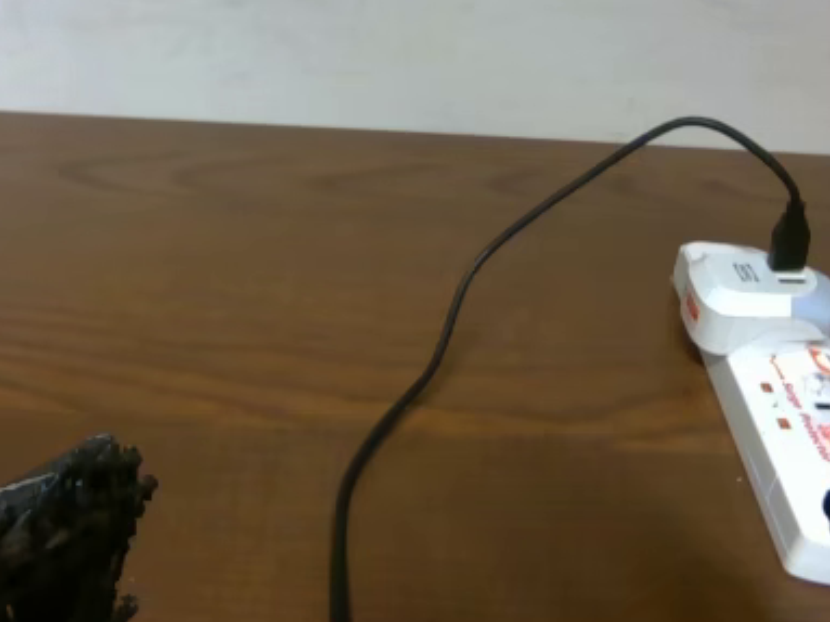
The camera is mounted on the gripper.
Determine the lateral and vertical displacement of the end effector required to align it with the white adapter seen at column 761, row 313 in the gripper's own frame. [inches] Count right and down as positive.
[5.4, 3.8]

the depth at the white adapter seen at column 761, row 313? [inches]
13.1

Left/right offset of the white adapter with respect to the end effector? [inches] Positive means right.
5.4

